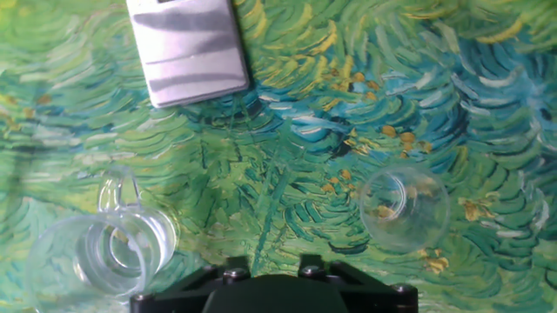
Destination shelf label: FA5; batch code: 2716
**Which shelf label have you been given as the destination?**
The destination shelf label is FA5.

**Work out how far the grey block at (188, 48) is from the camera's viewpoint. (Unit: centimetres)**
approx. 41.4 cm

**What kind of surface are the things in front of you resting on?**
They are on a surface with a swirling, painterly pattern of green, blue and yellow brushstrokes.

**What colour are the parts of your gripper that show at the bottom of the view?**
Black.

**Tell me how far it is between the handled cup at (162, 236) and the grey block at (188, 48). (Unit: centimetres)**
approx. 19.9 cm

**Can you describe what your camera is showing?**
I see a clear mug with a handle, another clear cup and a silvery rectangular object on a painted-looking green and blue surface, with black gripper parts at the bottom edge.

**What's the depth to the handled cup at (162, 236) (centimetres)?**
approx. 41.1 cm

